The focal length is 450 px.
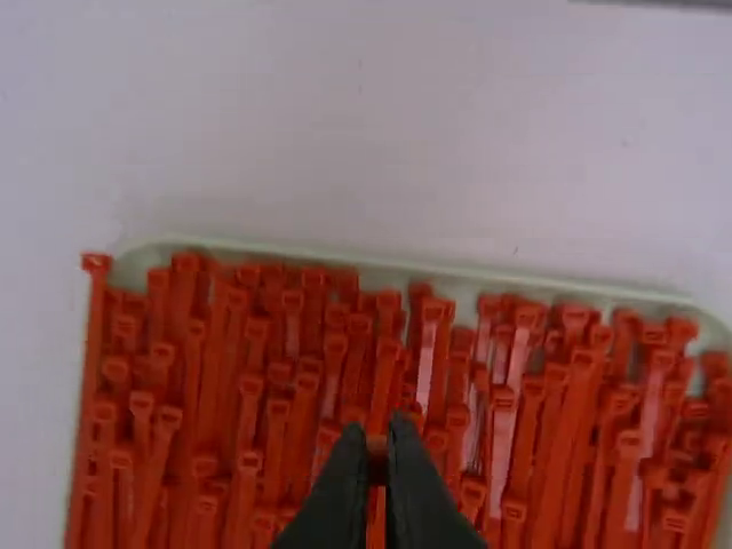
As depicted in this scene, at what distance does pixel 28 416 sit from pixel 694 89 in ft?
1.027

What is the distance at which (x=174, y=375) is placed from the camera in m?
0.179

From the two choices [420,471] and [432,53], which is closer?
[420,471]

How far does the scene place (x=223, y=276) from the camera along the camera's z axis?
0.177 m

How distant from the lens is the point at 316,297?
178 millimetres

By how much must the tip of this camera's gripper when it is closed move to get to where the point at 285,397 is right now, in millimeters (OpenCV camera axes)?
(-36, 12, 81)

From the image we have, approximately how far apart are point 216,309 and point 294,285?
32 millimetres

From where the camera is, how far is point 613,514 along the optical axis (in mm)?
172

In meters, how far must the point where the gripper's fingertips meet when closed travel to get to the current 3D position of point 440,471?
0.096

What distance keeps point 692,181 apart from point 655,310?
58mm

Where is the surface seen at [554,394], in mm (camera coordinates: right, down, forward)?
(70, 45, 174)

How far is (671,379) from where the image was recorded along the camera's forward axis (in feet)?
0.575

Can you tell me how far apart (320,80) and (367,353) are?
116mm

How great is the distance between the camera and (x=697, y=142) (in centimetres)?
18.5

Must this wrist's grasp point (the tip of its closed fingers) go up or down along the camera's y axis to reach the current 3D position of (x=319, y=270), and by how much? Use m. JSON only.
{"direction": "up", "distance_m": 0.038}

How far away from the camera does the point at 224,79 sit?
0.616 ft

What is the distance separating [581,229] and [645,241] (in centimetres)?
2.7

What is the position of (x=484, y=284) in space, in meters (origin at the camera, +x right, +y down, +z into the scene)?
(0.044, 0.002, 0.181)

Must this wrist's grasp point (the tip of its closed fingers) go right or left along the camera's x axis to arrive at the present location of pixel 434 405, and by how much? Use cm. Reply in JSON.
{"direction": "right", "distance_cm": 2.3}

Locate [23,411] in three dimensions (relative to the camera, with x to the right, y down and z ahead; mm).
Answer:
(-149, 56, 187)

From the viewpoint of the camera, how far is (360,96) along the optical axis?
18.7cm

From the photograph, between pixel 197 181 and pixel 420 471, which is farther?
pixel 197 181

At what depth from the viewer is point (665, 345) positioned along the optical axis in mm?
175

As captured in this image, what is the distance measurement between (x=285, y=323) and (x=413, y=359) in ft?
0.174
